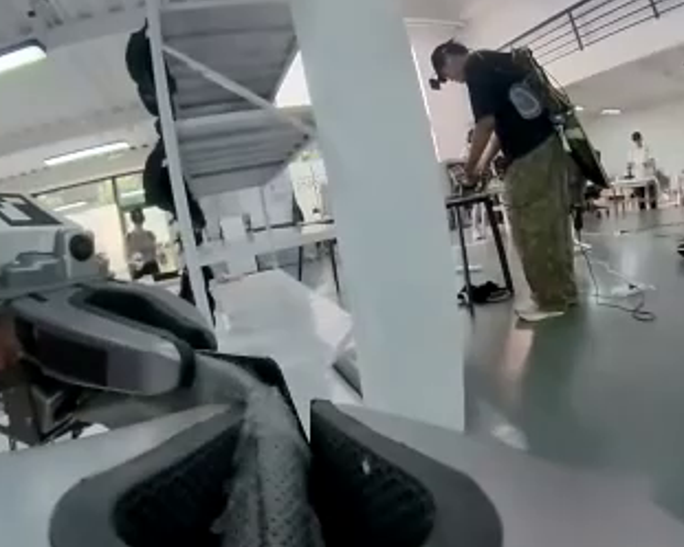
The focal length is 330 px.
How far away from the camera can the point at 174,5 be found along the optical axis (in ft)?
2.500

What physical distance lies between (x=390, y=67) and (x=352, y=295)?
0.635m

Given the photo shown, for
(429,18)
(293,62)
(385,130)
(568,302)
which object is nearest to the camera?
(385,130)

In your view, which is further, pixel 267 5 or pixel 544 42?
pixel 544 42

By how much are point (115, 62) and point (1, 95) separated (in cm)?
129.7

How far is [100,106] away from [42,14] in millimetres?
1913

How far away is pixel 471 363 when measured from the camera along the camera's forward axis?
1492 mm

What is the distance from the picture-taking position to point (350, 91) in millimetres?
766

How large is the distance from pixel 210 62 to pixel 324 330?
1250 mm

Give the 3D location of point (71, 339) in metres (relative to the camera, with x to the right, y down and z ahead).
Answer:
(-0.118, 0.032, 0.117)

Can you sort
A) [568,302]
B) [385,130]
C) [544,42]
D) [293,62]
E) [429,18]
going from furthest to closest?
1. [429,18]
2. [544,42]
3. [568,302]
4. [293,62]
5. [385,130]

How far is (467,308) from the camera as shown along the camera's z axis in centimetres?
218.8

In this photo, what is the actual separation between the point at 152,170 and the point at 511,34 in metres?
7.231

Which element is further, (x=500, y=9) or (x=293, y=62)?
(x=500, y=9)

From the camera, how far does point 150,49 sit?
747 mm

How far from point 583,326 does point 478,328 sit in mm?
558

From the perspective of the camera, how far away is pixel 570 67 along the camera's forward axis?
15.034ft

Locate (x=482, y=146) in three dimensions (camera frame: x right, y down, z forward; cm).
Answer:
(74.6, -64.4, 162.9)

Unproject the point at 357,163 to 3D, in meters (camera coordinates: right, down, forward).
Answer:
(0.043, -0.271, 0.800)

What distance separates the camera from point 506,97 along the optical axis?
4.817ft

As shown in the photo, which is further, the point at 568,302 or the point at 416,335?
the point at 568,302

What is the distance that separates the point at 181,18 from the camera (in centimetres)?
82.8

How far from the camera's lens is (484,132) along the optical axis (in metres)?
1.588
